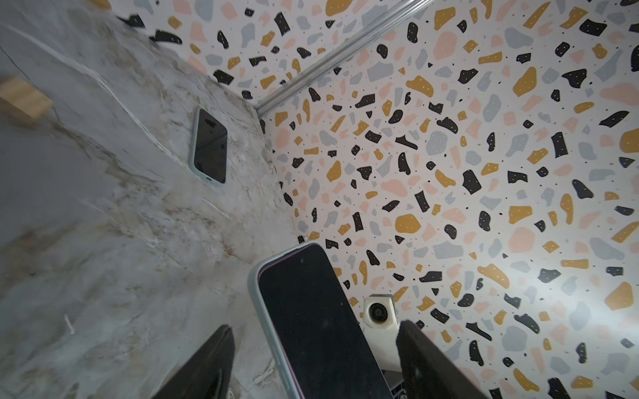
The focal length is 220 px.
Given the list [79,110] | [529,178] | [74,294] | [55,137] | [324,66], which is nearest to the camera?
[74,294]

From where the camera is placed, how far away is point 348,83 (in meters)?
0.660

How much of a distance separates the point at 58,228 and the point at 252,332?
0.288m

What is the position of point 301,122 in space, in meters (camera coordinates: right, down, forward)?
(-0.045, -0.261, 0.716)

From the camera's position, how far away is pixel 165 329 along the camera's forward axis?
27.2cm

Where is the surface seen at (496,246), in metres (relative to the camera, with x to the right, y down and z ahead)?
(0.463, 0.086, 0.571)

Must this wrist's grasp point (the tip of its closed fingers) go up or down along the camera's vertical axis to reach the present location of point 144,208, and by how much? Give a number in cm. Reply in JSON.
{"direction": "up", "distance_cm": 5.3}

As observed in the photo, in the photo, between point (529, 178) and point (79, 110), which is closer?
point (79, 110)

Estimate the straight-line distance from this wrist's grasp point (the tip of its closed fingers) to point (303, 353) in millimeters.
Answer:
54

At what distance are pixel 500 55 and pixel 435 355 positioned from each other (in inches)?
29.25

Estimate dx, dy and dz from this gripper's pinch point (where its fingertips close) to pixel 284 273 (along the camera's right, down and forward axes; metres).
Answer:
(-0.020, -0.011, 0.055)

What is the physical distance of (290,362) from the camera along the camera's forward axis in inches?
5.18

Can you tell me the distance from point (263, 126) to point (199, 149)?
388 mm

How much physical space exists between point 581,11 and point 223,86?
2.787 feet

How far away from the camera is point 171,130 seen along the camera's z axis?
15.04 inches

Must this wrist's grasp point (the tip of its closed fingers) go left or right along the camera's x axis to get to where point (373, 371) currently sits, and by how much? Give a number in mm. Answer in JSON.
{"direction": "right", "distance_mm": 45}

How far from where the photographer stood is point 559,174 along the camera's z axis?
0.530m

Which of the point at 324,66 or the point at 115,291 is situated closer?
the point at 115,291

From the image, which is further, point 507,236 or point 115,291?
point 507,236

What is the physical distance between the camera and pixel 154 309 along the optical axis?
26.9 centimetres

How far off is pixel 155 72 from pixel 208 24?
0.492 feet

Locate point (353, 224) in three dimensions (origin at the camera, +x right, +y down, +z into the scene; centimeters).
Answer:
(11.6, 4.2, 68.0)

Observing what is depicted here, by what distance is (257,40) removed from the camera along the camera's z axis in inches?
20.63

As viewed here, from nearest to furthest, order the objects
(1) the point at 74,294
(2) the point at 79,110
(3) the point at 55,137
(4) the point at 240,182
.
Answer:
(1) the point at 74,294 → (3) the point at 55,137 → (2) the point at 79,110 → (4) the point at 240,182

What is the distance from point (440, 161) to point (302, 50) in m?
0.463

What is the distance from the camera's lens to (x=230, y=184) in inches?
18.56

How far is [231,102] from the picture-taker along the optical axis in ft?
1.894
